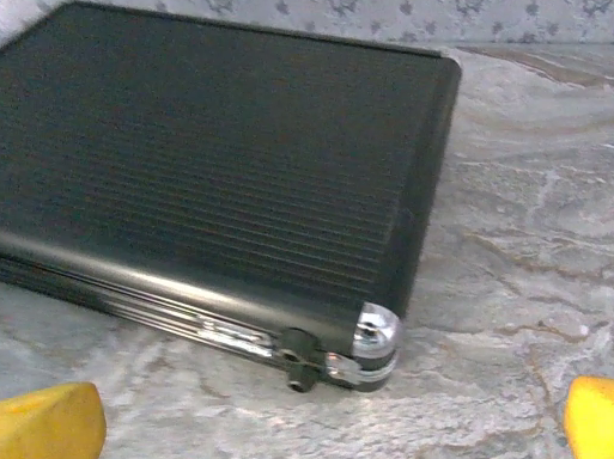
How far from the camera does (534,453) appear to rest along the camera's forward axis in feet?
0.65

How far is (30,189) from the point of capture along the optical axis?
22.2 centimetres

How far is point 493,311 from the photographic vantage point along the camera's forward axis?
9.53 inches

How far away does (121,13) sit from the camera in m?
0.34

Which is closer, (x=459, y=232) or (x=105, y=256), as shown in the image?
(x=105, y=256)

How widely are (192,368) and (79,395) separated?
0.485ft

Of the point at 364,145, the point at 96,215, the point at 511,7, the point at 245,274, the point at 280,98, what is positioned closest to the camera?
the point at 245,274

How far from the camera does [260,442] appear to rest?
20.8 centimetres

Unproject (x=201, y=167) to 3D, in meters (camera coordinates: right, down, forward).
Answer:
(-0.050, -0.029, 0.225)

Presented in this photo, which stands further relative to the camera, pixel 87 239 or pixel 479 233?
pixel 479 233

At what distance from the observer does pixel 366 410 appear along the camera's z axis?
0.21 meters

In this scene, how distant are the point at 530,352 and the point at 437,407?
0.06m

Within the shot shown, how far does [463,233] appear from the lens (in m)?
0.28

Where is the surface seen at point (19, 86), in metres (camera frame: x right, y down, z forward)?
(-0.168, -0.084, 0.280)

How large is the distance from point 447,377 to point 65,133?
22.9cm

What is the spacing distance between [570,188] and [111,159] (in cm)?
27.5

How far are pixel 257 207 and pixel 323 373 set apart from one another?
0.08 m

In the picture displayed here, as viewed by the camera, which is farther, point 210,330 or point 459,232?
point 459,232

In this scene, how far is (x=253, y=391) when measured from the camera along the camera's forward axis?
22.3cm

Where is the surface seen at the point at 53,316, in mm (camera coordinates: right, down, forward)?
(-135, 46, 255)

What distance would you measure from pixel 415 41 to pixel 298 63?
0.22 metres

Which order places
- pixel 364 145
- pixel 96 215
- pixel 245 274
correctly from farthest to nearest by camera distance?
pixel 364 145
pixel 96 215
pixel 245 274

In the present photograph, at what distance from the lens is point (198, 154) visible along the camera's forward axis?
23.1 centimetres
